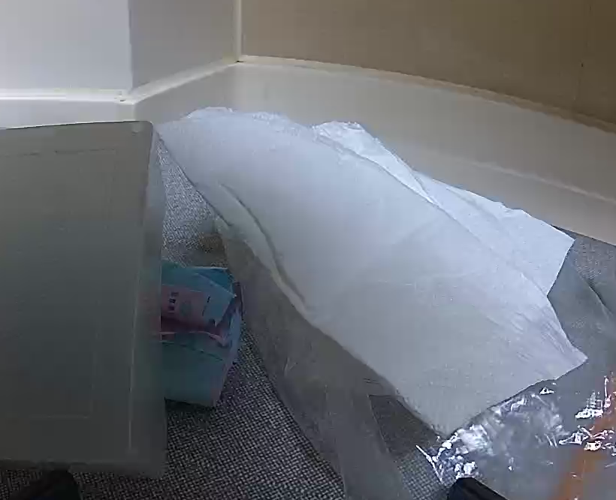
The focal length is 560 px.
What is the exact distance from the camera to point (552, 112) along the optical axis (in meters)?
0.373

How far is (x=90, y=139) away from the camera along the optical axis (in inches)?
5.65

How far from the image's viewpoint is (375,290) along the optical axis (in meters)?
0.151

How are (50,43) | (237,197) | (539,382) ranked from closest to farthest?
(539,382) → (237,197) → (50,43)

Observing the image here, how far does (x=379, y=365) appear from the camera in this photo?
0.434 feet

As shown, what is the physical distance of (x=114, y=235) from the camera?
0.132 m

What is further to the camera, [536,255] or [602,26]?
[602,26]

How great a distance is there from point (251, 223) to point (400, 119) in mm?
289

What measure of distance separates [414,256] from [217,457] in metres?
0.079

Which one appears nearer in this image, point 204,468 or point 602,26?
point 204,468

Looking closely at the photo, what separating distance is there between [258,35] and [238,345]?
12.90 inches

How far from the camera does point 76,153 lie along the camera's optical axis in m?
0.141

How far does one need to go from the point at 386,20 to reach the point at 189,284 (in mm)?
312

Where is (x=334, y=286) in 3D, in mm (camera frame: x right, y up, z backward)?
(7, -10, -151)

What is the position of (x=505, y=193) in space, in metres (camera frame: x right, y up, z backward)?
(0.142, 0.044, -0.388)

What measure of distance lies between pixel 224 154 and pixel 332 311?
0.055 meters

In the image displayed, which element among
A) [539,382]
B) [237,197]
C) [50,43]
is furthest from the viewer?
[50,43]

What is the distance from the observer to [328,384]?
5.66 inches

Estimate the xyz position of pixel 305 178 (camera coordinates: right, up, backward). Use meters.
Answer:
(-0.001, 0.020, -0.157)

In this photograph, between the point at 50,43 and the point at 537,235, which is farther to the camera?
the point at 50,43

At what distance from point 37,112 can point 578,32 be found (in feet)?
1.245

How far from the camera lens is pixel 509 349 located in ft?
0.455

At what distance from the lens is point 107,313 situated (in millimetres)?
122
